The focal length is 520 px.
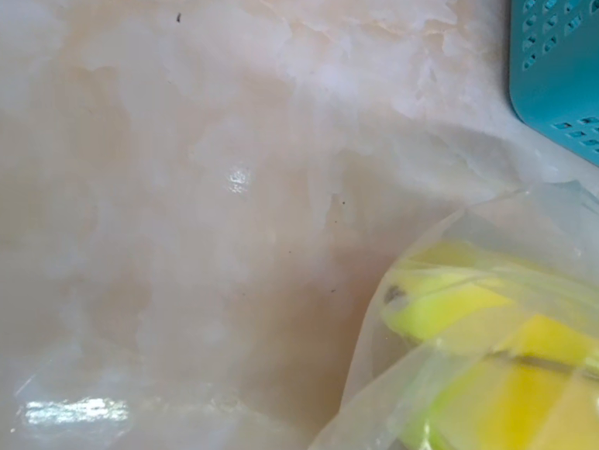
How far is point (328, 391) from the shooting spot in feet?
0.575

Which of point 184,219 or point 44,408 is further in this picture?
point 184,219

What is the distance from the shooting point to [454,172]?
0.743 feet

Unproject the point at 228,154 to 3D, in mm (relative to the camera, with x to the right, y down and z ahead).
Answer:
(-24, -22, 175)

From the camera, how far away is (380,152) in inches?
8.17

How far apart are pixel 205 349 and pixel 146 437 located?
0.090 feet

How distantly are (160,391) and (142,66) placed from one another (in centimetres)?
9.4

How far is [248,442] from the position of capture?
0.159 m

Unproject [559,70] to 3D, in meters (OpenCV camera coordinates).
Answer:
(0.112, -0.062, 0.218)

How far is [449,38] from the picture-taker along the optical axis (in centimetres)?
24.3

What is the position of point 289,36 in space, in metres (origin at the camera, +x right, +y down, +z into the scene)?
(-0.004, -0.067, 0.198)

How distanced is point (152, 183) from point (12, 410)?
0.222 ft

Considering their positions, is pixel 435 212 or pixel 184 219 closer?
pixel 184 219

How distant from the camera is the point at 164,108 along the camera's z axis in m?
0.168

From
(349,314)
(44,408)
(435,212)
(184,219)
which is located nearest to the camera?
(44,408)

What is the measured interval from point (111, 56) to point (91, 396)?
94mm

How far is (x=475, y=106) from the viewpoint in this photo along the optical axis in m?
0.243

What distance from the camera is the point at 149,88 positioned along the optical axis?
167 millimetres

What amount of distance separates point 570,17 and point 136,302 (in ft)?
0.663

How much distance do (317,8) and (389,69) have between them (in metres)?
0.039

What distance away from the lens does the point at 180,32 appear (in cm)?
17.6

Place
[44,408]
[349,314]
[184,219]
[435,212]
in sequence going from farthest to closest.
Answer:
1. [435,212]
2. [349,314]
3. [184,219]
4. [44,408]

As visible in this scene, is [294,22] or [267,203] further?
[294,22]
